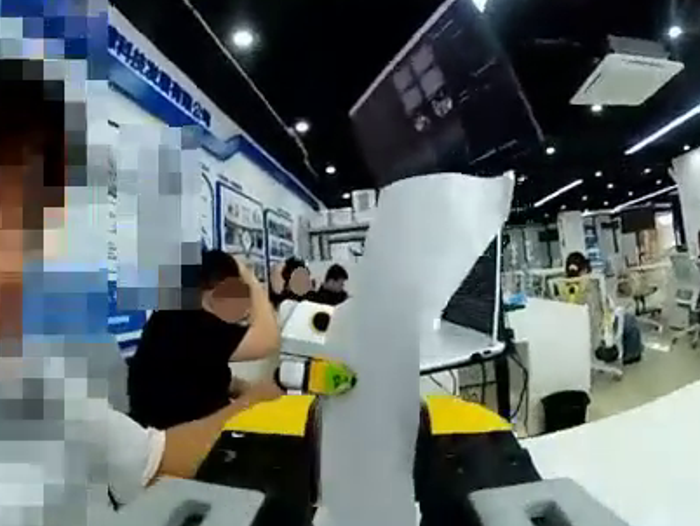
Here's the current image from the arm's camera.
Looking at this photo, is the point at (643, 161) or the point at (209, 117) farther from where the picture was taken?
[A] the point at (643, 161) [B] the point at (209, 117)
A
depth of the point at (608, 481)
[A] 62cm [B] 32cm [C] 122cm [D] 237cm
B
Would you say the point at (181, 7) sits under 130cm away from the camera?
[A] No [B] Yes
A
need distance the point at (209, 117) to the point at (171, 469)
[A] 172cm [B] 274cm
B
